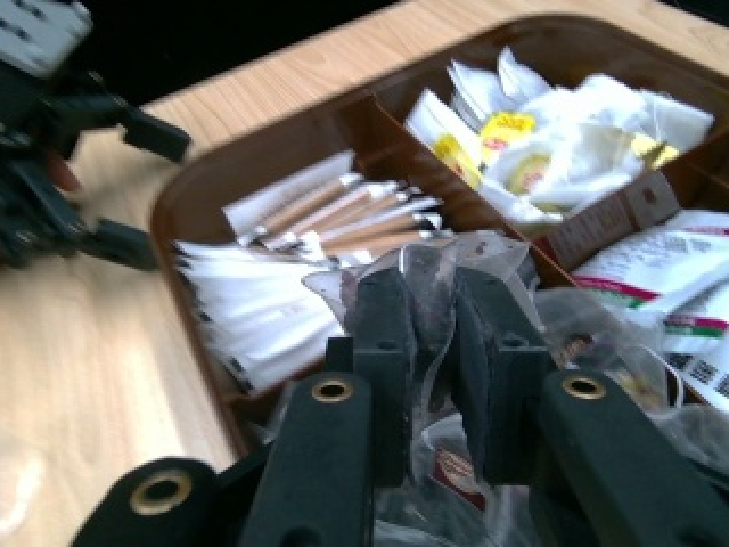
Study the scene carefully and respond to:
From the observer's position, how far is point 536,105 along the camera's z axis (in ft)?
0.820

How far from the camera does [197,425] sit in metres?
0.221

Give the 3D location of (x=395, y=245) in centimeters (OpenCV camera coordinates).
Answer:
(1.3, -1.2, 20.4)

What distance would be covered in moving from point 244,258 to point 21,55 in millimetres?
126

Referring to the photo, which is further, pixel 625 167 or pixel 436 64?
pixel 436 64

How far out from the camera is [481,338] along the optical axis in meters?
0.081

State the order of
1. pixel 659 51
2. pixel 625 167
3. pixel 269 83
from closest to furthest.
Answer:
pixel 625 167, pixel 659 51, pixel 269 83

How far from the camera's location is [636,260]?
200 millimetres

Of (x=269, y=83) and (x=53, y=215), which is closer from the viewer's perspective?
(x=53, y=215)

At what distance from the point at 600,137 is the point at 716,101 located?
0.192 feet

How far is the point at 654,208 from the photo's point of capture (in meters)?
0.227

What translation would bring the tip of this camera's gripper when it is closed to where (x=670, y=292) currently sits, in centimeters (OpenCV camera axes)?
(9.5, -0.2, 5.8)

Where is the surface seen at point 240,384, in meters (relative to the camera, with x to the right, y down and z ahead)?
(-0.043, 0.038, 0.173)

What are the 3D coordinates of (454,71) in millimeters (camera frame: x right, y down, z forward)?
(50, -111, 269)

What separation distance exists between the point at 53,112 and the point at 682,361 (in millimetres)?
321

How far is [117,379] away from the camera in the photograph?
0.243 m

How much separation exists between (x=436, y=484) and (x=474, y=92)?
204 mm

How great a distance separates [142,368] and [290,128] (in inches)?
5.44

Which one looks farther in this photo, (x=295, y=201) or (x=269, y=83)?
(x=269, y=83)

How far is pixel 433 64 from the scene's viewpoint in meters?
0.266

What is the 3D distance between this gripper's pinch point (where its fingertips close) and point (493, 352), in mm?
36

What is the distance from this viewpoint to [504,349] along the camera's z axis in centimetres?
7.5

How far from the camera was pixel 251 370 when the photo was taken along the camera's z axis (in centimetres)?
17.4

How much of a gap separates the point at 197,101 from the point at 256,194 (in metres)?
0.196

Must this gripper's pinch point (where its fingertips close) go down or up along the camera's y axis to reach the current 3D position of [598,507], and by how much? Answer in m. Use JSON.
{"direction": "down", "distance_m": 0.017}

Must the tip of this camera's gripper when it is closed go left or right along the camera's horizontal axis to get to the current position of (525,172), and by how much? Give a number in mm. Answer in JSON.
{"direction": "right", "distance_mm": 59}

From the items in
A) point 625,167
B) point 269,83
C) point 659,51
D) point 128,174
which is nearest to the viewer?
point 625,167
